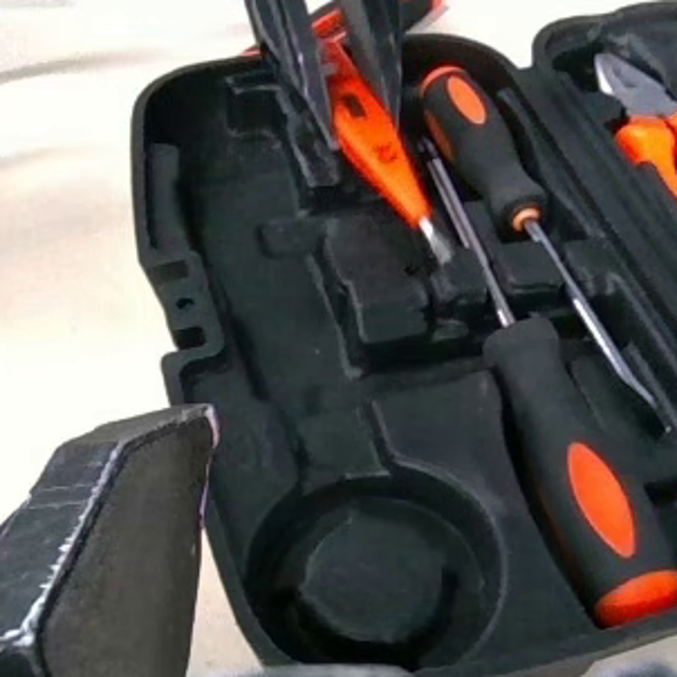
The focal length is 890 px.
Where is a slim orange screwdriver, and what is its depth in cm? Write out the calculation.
Location: (375, 146)
Opposite edges: (359, 171), (403, 140)
Span in the image = √((403 - 359)² + (171 - 140)²) = 54 px
Physical span ≈ 1.8 cm
Distance = focal length × physical span / span in the image = 890 × 1.8 / 54 = 29.7 cm
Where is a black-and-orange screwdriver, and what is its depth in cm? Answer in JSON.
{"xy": [613, 545], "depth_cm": 21.0}
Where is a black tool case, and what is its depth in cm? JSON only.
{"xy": [375, 521], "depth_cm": 21.6}
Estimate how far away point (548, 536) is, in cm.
21.7
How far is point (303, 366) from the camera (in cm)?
25.9
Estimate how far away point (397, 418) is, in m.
0.232
